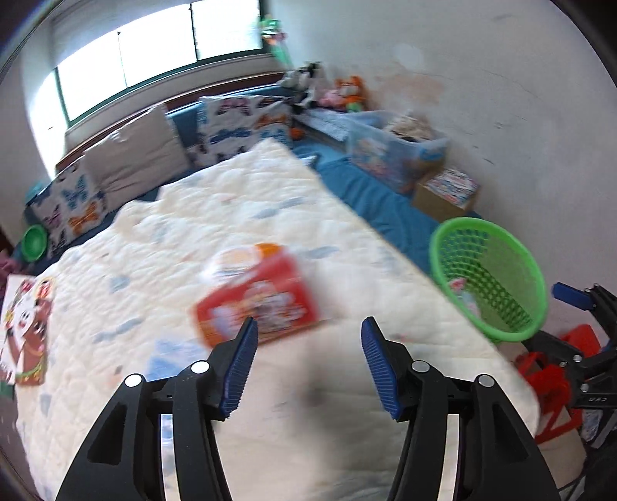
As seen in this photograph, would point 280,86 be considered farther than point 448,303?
Yes

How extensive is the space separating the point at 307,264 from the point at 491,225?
400mm

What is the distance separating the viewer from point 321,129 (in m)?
1.210

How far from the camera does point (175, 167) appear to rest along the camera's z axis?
3.811 feet

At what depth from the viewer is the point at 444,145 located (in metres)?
0.779

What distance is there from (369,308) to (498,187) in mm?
904

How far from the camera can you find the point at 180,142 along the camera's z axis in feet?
3.728

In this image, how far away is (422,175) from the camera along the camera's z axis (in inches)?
33.44

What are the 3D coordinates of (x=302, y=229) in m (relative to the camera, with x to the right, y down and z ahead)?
(-0.008, -0.046, 0.336)

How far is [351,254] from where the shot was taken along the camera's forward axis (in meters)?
0.300

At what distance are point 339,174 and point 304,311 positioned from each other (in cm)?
94.0

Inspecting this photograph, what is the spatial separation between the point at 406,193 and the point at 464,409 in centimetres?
95.7

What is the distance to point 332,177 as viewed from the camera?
3.281 ft

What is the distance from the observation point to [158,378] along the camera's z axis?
0.528ft

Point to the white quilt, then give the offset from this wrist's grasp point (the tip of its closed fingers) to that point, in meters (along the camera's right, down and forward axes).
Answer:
(328,231), offset (0.029, -0.078, 0.199)

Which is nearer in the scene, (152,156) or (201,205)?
(201,205)

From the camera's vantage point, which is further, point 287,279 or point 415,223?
point 415,223

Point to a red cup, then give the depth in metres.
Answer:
(257,295), 0.187 metres

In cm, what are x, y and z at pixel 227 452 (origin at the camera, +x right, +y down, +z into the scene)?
(-7.3, 17.2, 15.5)
